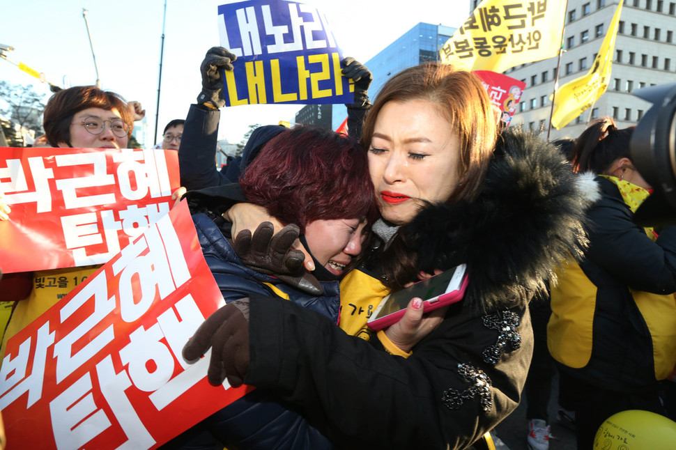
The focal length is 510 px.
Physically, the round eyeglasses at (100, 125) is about 13cm in length.
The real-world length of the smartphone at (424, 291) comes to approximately 15cm.
